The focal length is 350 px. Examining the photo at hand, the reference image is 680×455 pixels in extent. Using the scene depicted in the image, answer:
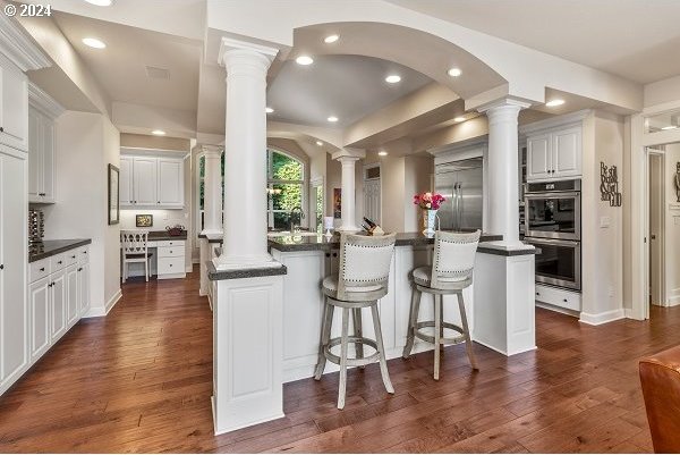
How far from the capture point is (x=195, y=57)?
3.25 m

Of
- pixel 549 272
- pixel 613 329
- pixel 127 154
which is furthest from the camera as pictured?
pixel 127 154

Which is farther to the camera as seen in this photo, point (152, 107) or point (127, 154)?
point (127, 154)

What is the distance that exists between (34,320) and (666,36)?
5569 millimetres

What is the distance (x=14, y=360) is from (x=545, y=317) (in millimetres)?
5037

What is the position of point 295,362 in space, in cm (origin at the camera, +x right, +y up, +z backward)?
(-33, -100, -258)

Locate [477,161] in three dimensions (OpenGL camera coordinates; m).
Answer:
(2.12, 1.01, -5.36)

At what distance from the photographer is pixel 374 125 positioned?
17.2ft

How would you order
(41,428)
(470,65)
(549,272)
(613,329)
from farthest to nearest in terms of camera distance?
(549,272) > (613,329) > (470,65) > (41,428)

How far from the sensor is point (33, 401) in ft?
7.45

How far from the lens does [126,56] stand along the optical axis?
3266mm

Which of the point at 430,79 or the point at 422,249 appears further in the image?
the point at 430,79

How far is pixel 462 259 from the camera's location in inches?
105

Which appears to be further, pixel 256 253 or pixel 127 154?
pixel 127 154

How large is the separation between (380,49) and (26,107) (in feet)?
8.83

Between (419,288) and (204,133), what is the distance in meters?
3.89

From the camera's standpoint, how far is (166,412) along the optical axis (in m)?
2.14

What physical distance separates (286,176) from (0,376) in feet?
27.4

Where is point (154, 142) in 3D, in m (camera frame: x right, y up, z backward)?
(-3.69, 1.69, -6.94)

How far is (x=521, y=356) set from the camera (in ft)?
9.80

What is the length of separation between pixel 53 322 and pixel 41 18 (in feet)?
7.95

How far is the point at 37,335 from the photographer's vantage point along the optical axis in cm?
275

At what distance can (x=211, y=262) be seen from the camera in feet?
7.48
